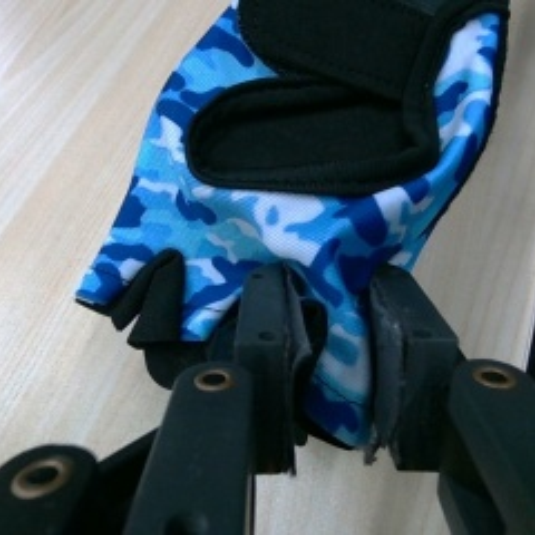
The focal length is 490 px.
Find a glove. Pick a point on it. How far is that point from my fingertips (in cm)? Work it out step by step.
Where the fingertips would meet: pixel (326, 299), depth ~ 11.4 cm
Glove: pixel (322, 117), depth ~ 9.5 cm
Forward = object depth - fingertip depth = 9.5 - 11.4 = -1.9 cm
Right of the fingertips ~ -0.2 cm
Down from the fingertips ~ -3.7 cm
Total distance = sqrt(forward**2 + right**2 + down**2) = sqrt((-1.9)**2 + (-0.2)**2 + (-3.7)**2) = 4.2 cm
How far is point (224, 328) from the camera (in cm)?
10.0
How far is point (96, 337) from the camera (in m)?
0.159
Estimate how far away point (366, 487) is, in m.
0.122
